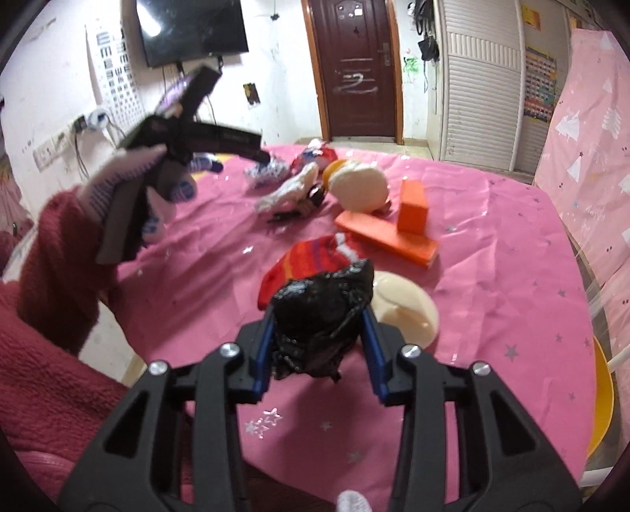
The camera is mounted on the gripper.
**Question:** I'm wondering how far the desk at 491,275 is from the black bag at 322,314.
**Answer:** approximately 15.7 cm

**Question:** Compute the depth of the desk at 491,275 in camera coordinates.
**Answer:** approximately 16.6 cm

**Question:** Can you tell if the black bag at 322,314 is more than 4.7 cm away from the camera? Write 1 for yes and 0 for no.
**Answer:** 1

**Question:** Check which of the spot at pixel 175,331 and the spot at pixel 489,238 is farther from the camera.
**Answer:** the spot at pixel 489,238

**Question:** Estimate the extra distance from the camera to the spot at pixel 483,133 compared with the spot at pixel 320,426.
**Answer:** approximately 138.7 cm

